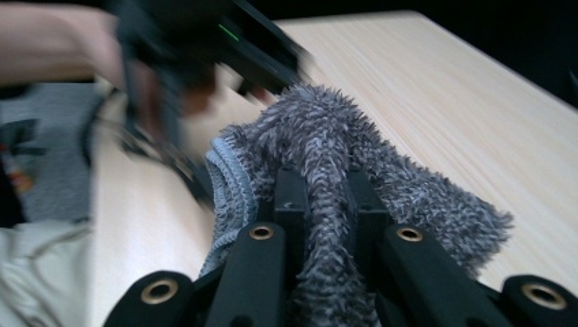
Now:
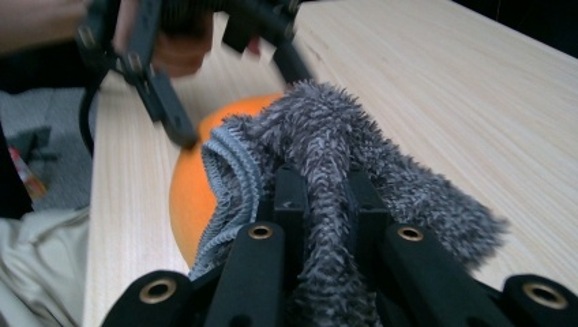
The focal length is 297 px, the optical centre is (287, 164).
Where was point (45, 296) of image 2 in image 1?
[42, 311]
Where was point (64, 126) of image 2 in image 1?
[53, 120]
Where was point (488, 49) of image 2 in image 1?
[471, 81]
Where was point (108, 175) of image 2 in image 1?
[109, 200]
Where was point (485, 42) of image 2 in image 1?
[469, 73]
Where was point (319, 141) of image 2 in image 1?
moved
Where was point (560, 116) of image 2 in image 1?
[530, 153]
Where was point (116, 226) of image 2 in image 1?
[118, 253]
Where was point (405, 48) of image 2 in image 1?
[394, 76]
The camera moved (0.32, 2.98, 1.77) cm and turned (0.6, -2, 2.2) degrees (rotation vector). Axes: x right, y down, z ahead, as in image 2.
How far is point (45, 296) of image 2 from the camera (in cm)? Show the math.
Same point in image 1: (42, 311)
Lens distortion: small
Corrected for the turn = (42, 311) rotated by (-0.6, 2, -2.2) degrees = (63, 320)
Parallax in y = 320 - 296 = 24 px
Pixels from centre = 320 - 164 = 156 px
Depth = (focal length * move down - pixels from centre * move ahead) / parallax = (297 * 2.98 - 156 * 1.77) / 24 = (885.06 - 276.12) / 24 = 608.94 / 24 = 25.4 cm
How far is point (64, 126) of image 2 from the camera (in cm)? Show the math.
Same point in image 1: (53, 120)
Lens distortion: small
Corrected for the turn = (53, 120) rotated by (-0.6, 2, -2.2) degrees = (68, 133)
Parallax in y = 133 - 126 = 7 px, too small to triangulate
Depth by eye ≈ 135.6 cm
